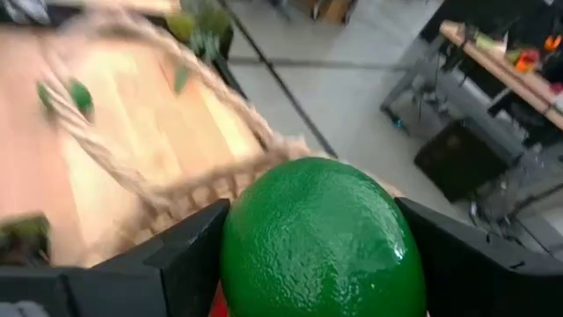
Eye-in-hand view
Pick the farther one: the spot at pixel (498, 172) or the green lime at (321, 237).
the spot at pixel (498, 172)

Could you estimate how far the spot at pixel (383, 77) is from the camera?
309 centimetres

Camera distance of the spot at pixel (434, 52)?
228 centimetres

